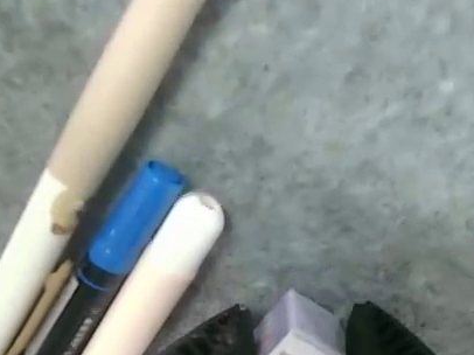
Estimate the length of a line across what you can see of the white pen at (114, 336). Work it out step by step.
Real span ≈ 1.2 cm
Opposite edges: (100, 326), (141, 354)
Span in the image = √((141 - 100)² + (354 - 326)²) = 50 px
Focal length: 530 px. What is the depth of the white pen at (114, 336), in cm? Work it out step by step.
Distance = focal length · real span / span in the image = 530 · 1.2 / 50 = 12.7 cm
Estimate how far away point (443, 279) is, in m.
0.122
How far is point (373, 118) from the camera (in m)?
0.107
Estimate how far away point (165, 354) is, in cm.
10.9
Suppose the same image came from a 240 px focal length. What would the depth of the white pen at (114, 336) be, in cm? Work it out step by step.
Distance = focal length · real span / span in the image = 240 · 1.2 / 50 = 5.8 cm
